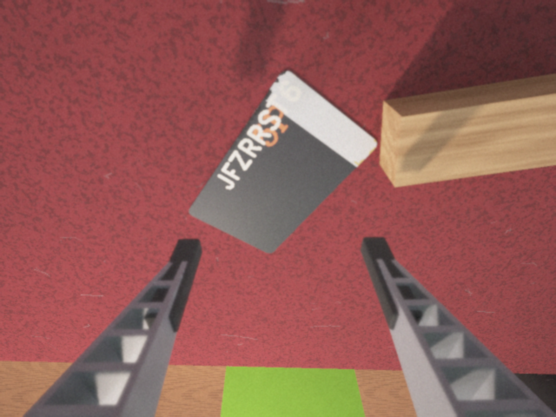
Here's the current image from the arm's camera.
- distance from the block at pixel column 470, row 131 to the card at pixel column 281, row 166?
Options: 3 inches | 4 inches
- 3 inches
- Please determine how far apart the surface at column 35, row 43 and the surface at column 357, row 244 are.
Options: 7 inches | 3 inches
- 7 inches
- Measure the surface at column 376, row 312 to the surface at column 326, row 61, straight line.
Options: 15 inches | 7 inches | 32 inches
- 7 inches
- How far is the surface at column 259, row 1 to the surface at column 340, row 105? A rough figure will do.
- 2 inches.
